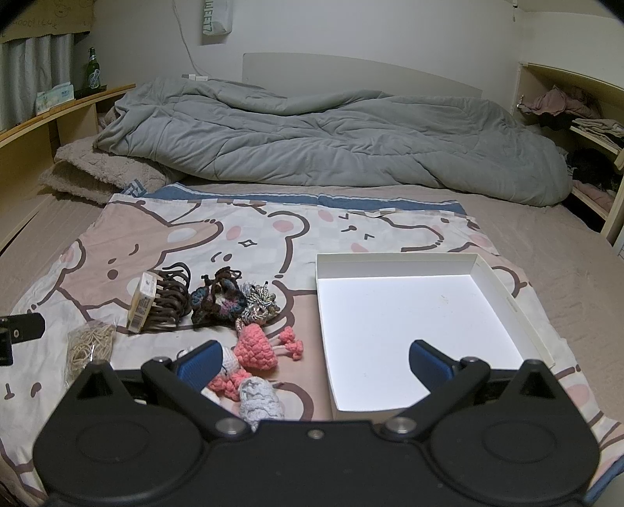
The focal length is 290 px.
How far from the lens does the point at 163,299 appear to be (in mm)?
376

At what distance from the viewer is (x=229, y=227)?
1.945ft

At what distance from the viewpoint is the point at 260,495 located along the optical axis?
3.7cm

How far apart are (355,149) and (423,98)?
507mm

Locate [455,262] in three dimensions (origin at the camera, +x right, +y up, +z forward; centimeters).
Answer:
(25.9, 1.6, 50.7)

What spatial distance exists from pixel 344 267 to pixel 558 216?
3.182 feet

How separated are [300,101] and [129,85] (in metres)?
0.868

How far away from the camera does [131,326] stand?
0.356 metres

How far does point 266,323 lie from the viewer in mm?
409

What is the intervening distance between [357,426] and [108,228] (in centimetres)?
71.4

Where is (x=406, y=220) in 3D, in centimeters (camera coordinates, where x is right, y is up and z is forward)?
(21.0, 12.0, 66.3)

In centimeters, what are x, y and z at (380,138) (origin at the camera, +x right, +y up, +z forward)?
(20.0, 42.9, 85.6)

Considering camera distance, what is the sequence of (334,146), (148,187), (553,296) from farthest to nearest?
(334,146), (148,187), (553,296)

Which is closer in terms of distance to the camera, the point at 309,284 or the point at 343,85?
the point at 309,284

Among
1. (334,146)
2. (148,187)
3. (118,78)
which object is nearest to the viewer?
(148,187)

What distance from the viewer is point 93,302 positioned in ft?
1.309

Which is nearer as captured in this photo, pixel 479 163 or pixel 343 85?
pixel 479 163

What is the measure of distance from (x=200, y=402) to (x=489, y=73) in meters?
1.702

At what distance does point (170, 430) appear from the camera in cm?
4.9

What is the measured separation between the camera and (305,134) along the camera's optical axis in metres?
0.897

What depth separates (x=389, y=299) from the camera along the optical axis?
1.516ft

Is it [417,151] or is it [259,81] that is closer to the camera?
[417,151]

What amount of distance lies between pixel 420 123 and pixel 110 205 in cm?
109.9
